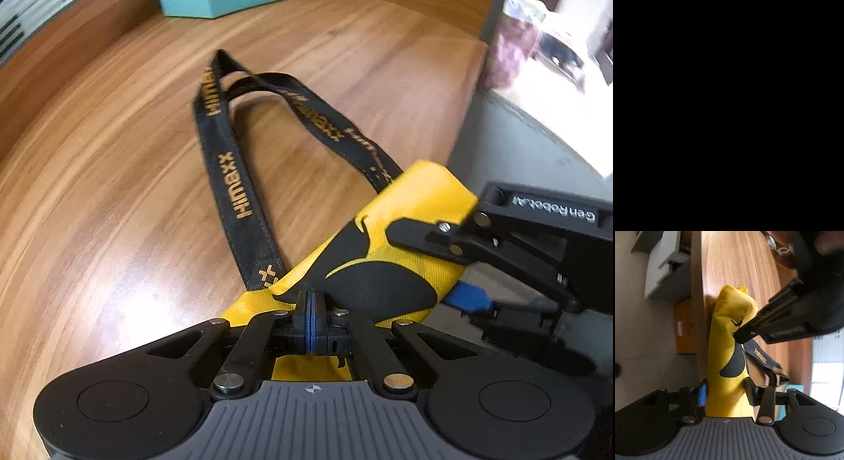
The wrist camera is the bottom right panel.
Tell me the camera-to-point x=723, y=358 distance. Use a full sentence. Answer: Point x=723, y=358 lies at roughly 176 mm from the camera.
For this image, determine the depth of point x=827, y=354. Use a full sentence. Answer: The camera is separated from point x=827, y=354 by 572 mm.
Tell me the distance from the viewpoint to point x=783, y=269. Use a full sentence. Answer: The depth of point x=783, y=269 is 614 mm.
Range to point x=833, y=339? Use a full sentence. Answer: The estimated depth of point x=833, y=339 from the camera is 543 mm.
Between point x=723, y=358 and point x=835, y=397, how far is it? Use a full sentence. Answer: The distance from point x=835, y=397 to point x=723, y=358 is 776 mm.
